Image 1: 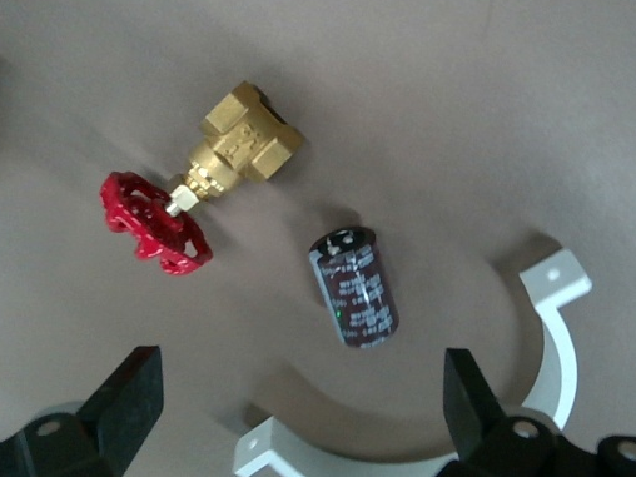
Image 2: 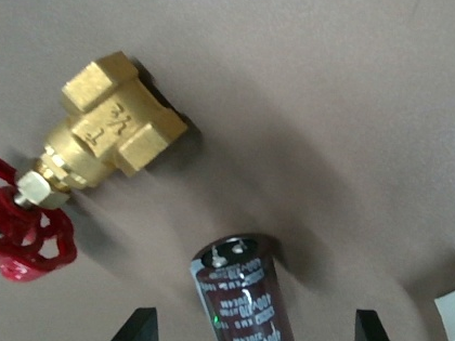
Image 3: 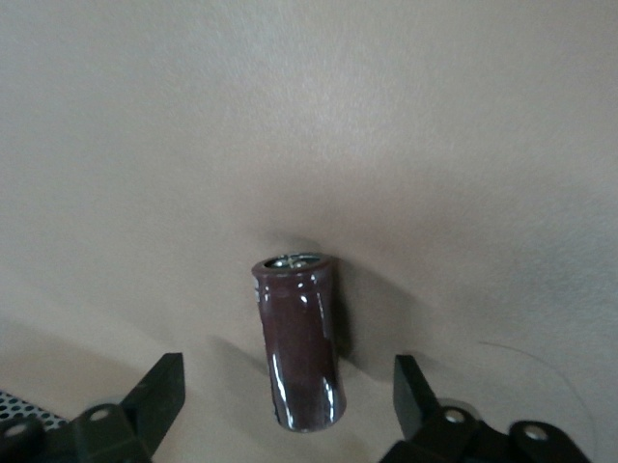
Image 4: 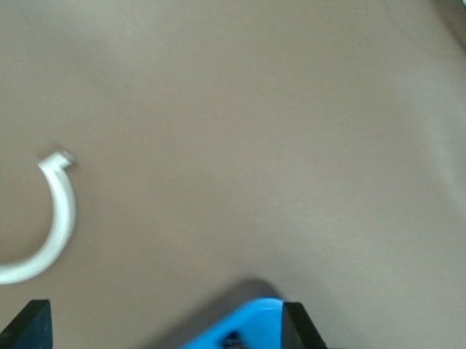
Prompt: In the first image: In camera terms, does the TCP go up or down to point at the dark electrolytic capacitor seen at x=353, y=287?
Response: Up

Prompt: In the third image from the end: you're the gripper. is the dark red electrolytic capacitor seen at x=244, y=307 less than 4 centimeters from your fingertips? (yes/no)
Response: Yes

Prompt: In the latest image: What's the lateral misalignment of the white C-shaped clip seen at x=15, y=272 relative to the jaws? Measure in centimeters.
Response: Left: 17.9 centimeters

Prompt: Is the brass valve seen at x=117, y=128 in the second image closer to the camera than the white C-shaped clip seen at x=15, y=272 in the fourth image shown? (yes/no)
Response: Yes

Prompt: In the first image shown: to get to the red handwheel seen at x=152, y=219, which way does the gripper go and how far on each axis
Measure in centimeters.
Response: Left: 5.9 centimeters / up: 5.0 centimeters / forward: 2.6 centimeters

